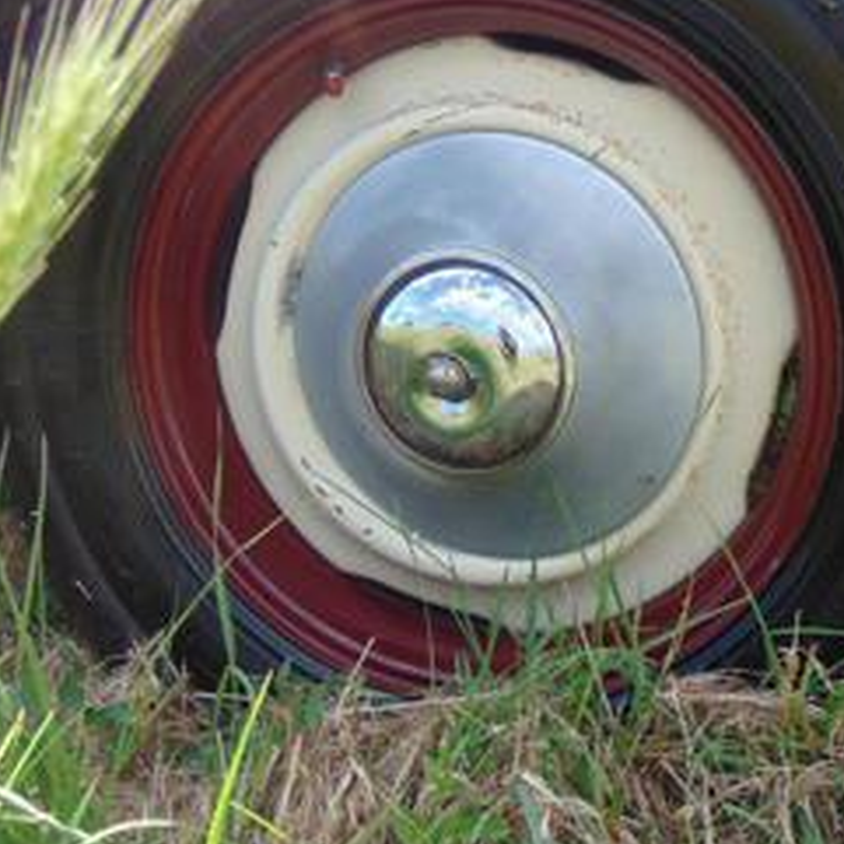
[request] quick q: the black tire under 0.5 metres from the cam?
[reply] no
[request] Between the red wheel rim located at (194, 372) and the spot at pixel (264, 40), what's the distance? Answer in metres.
[reply] It's about 0.223 metres.
[request] More than 2 metres between the camera and the front wheel?
[reply] no
[request] Camera distance of the red wheel rim? Answer in metres.
[reply] I'd estimate 1.250 metres.
[request] For the log: distance between the front wheel located at (551, 257) and the spot at pixel (404, 131)? Answer in metres.
[reply] Close to 0.122 metres.
[request] Need depth of the hubcap center nut from the camera. Answer in metres.
[reply] 1.151 metres from the camera.
[request] How far is the hubcap center nut located at (464, 365) away from the black tire located at (765, 36)? Answer in metres.
[reply] They're about 0.261 metres apart.
[request] depth of the spot at pixel (404, 131)
Answer in metres.
[reply] Somewhere near 1.187 metres.
